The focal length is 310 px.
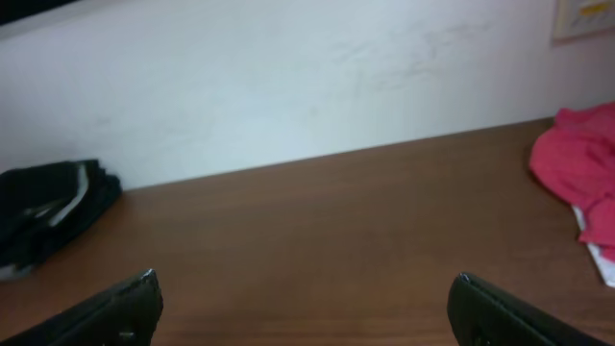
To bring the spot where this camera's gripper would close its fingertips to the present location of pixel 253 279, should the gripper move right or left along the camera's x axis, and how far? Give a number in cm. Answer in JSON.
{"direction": "left", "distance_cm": 6.6}

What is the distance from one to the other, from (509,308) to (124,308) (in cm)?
9.0

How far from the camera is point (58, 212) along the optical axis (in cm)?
58.0

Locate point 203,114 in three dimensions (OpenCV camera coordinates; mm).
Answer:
(-210, -118, 644)

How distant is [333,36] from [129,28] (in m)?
0.381

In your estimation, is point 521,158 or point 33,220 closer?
point 521,158

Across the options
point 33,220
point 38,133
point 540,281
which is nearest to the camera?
point 540,281

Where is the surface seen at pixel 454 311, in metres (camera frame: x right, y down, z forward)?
(0.045, 0.042, 0.093)

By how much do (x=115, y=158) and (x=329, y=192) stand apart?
0.520 m

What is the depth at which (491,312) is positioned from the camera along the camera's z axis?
0.245 feet

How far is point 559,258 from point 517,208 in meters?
0.088

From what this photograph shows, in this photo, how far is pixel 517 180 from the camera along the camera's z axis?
17.43 inches

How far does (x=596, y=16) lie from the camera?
487 millimetres

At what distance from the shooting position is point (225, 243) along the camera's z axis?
1.567ft

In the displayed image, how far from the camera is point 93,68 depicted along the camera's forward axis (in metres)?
0.621

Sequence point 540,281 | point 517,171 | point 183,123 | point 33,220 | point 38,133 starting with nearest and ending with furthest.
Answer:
point 540,281
point 517,171
point 33,220
point 183,123
point 38,133

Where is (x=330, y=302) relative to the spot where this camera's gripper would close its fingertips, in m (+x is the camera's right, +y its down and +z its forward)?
(0.028, 0.108, 0.246)

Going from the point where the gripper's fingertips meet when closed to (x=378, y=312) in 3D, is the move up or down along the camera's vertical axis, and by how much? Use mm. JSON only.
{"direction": "down", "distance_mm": 108}

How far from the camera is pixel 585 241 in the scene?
1.059ft

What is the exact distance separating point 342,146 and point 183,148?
350 mm

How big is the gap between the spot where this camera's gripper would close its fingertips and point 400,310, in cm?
25.9

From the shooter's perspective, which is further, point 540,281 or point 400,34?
point 400,34

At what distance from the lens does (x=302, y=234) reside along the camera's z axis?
45.5 centimetres

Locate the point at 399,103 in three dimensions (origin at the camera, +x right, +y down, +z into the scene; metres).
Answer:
(0.180, -0.130, 0.593)

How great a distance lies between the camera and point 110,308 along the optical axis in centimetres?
7.0

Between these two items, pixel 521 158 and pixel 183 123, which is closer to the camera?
pixel 521 158

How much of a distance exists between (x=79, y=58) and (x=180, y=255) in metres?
0.458
